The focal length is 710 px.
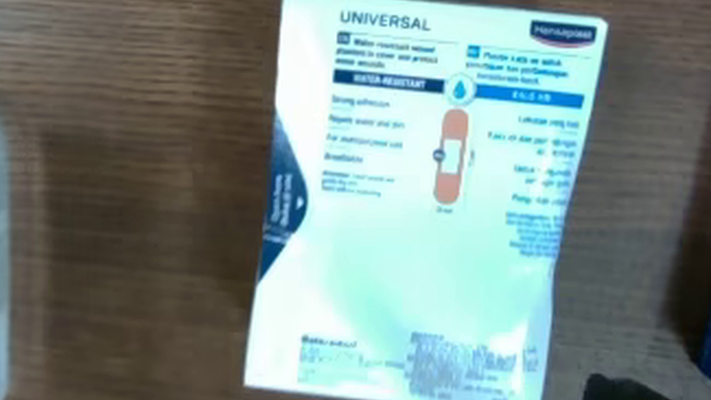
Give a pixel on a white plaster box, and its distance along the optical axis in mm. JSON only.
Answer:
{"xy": [427, 202], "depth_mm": 184}

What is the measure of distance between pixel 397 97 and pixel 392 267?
0.04 m

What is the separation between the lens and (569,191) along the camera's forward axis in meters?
0.19

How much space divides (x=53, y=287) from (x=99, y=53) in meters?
0.08

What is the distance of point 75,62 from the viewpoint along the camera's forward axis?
0.680 ft

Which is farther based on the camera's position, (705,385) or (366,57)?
(705,385)

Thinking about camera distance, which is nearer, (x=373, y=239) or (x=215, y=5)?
(x=373, y=239)

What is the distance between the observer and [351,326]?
191 millimetres

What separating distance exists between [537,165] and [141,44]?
11.9 centimetres

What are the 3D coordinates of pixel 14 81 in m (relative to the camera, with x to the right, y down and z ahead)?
(-0.106, -0.036, 0.207)

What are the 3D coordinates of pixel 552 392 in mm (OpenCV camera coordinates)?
(62, 61, 244)

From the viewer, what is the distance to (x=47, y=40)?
205 mm

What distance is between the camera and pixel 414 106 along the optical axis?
17.9 centimetres

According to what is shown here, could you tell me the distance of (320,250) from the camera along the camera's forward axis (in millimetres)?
185

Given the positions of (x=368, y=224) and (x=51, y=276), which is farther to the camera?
(x=51, y=276)

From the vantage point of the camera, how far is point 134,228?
220 millimetres

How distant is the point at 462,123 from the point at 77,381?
0.496 ft

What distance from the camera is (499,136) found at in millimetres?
182
